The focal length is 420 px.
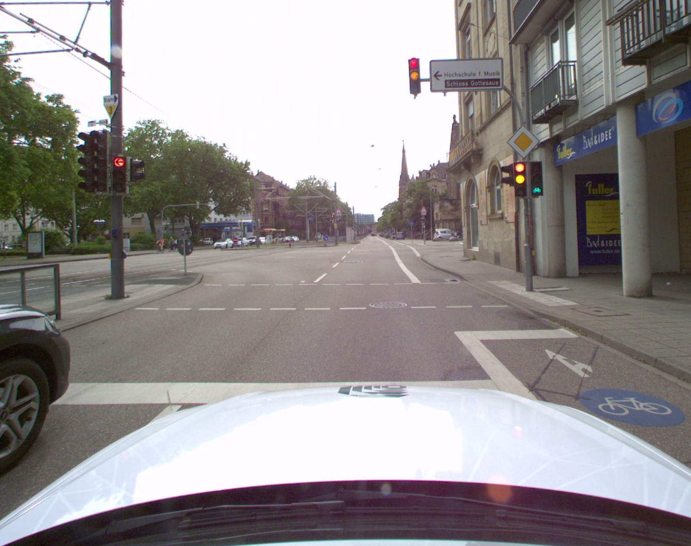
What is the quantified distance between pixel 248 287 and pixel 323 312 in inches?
179

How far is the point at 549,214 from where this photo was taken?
1172cm

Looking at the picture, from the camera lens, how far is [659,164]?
11.4 metres

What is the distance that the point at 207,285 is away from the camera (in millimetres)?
12368

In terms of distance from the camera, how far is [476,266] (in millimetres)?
15847

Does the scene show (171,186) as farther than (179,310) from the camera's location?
Yes

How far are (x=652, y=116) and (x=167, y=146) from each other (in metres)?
75.0

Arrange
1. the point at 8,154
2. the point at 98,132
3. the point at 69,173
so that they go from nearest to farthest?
the point at 98,132
the point at 8,154
the point at 69,173

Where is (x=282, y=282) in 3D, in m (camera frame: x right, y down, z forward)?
(-1.92, 0.24, 13.04)

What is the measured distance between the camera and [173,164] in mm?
68907

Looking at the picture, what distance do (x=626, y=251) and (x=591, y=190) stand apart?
14.1 ft

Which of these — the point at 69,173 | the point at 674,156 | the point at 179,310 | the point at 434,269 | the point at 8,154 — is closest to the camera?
the point at 179,310

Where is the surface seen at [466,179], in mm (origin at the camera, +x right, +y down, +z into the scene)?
(5960, -4570, 19874)

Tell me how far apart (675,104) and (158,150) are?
8359 centimetres

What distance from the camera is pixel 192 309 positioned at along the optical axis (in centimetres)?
844

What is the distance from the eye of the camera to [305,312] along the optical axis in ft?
26.1

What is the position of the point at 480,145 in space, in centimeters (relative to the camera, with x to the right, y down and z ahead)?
(571, -530, 1687)

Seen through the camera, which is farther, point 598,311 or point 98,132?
point 98,132

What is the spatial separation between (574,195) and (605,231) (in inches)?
54.8

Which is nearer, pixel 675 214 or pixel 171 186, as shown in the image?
pixel 675 214

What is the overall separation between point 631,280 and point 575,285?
194 centimetres

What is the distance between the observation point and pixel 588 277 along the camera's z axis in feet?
37.3

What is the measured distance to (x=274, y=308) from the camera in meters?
8.39
